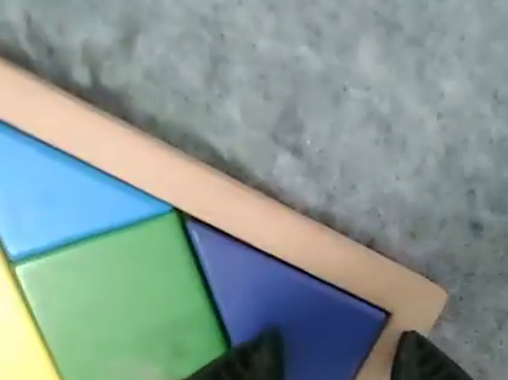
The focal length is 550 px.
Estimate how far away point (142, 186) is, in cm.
11.1
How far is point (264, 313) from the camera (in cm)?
12.0
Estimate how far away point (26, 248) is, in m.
0.112
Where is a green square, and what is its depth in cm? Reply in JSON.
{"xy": [120, 304], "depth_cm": 11.5}
